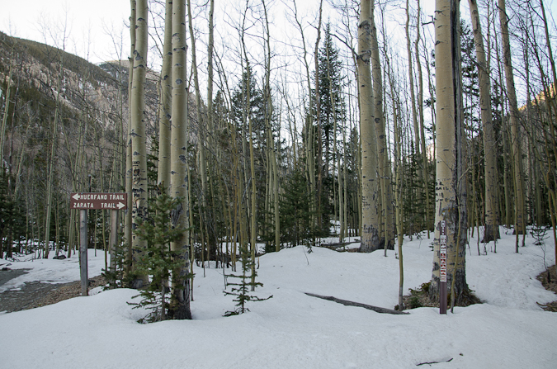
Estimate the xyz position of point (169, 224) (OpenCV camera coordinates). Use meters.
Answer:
(-1.23, 0.46, 3.27)

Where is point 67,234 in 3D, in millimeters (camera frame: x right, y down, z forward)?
(-12865, 3015, 17594)

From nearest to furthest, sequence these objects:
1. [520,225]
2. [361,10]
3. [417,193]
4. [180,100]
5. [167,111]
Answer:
1. [180,100]
2. [167,111]
3. [361,10]
4. [520,225]
5. [417,193]

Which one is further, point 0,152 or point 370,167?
point 0,152

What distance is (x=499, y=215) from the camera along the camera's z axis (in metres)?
12.3

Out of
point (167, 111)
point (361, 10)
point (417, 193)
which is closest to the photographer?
point (167, 111)

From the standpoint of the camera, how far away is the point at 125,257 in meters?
4.97

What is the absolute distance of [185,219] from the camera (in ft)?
11.4

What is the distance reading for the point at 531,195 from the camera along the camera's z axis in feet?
46.6

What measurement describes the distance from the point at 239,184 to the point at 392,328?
319 cm

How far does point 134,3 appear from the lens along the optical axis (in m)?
6.18

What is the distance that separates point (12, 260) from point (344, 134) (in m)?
16.7

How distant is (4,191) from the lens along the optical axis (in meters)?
14.6

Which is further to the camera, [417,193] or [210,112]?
[417,193]

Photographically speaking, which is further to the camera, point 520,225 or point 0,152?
point 0,152

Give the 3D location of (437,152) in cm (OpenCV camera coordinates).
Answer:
(231, -47, 420)

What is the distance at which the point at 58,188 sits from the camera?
55.6 feet

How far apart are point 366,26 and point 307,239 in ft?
20.3

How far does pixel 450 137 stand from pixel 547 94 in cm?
178

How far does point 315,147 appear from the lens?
18719 millimetres

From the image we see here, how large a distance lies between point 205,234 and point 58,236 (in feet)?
31.9

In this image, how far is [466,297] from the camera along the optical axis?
419 cm

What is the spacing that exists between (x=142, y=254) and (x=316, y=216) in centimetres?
692
